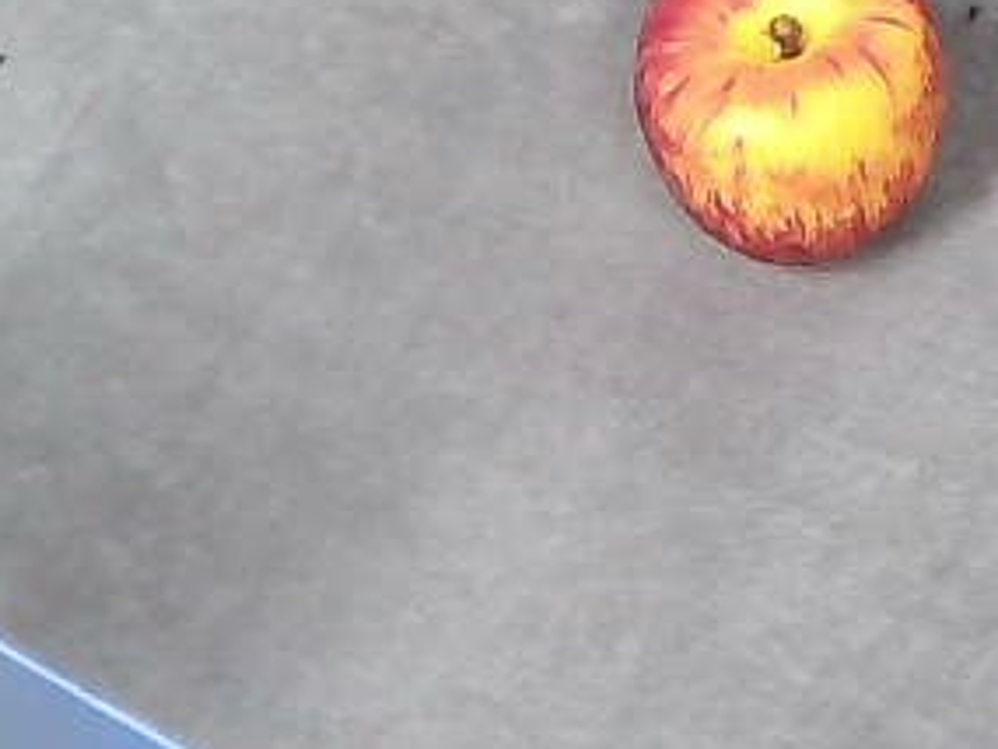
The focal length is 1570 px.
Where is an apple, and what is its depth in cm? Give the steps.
Location: (786, 57)
Edge pixels: (635, 92), (943, 92)
Size in the image = 943 − 635 = 308 px
Physical size ≈ 6.8 cm
Distance = focal length × physical size / size in the image = 1570 × 6.8 / 308 = 34.7 cm
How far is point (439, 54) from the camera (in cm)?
45.1
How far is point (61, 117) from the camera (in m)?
0.487
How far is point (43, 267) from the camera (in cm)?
46.5
